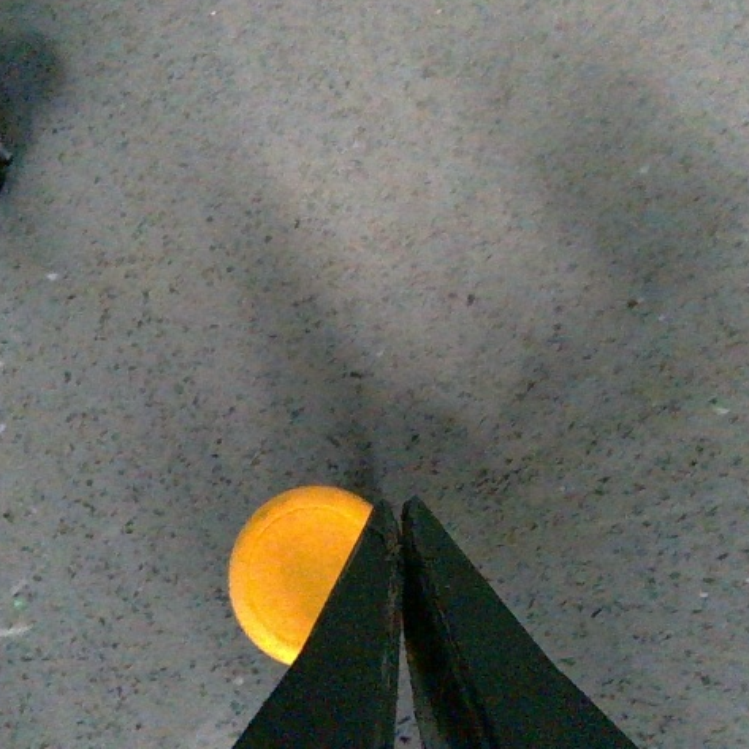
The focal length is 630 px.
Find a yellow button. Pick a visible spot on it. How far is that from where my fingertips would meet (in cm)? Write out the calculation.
Where the fingertips would meet: pixel (398, 518), depth ~ 10.0 cm
Yellow button: pixel (293, 547), depth ~ 13.0 cm
Forward = object depth - fingertip depth = 13.0 - 10.0 = 3.0 cm
Right of the fingertips ~ -1.9 cm
Down from the fingertips ~ 1.3 cm
Straight-line distance = sqrt(forward**2 + right**2 + down**2) = sqrt(3.0**2 + (-1.9)**2 + 1.3**2) = 3.8 cm
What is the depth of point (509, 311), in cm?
21.4
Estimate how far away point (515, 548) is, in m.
0.192
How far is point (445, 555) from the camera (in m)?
0.084
